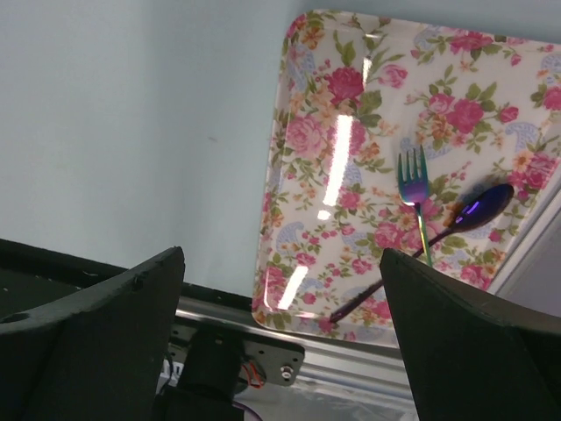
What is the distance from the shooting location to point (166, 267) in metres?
0.127

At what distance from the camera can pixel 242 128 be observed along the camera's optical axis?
0.903ft

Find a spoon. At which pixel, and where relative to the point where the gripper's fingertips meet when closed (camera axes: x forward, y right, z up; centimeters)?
(481, 208), offset (12.9, 16.3, 2.0)

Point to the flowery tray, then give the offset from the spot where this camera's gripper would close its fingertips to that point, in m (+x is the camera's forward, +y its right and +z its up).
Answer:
(351, 132), offset (0.116, 0.053, 0.079)

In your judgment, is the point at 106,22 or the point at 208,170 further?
the point at 208,170

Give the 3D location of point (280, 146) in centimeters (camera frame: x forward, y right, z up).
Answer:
(27.2, -0.3, 5.2)

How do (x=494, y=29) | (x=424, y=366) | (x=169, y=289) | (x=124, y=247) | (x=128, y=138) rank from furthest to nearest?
(x=124, y=247), (x=128, y=138), (x=494, y=29), (x=169, y=289), (x=424, y=366)

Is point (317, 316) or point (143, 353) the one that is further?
point (317, 316)

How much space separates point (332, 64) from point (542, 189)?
18.7 cm

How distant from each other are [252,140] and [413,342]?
207mm

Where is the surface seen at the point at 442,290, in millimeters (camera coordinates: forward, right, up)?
(94, 43, -21)

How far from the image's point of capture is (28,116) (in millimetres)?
281

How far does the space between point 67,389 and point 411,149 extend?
0.852 feet

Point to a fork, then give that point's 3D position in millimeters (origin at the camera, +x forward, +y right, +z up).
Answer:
[412, 183], at (276, 103, 23)

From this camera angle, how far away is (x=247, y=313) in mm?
380

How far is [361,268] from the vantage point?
33.0cm

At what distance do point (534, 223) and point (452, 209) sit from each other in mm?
90

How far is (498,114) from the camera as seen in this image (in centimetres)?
25.0

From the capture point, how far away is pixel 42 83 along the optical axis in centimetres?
26.7

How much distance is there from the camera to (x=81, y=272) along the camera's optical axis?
0.370m
